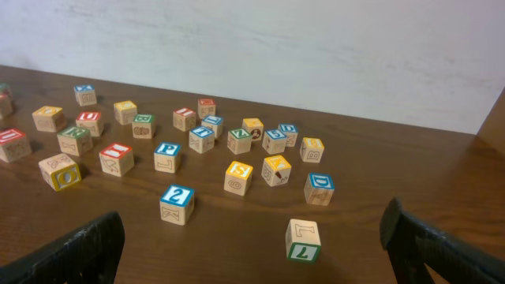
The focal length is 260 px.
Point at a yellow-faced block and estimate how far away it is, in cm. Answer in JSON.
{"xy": [58, 166], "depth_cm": 30.2}
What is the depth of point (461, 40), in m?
0.529
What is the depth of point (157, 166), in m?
0.360
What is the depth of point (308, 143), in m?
0.425
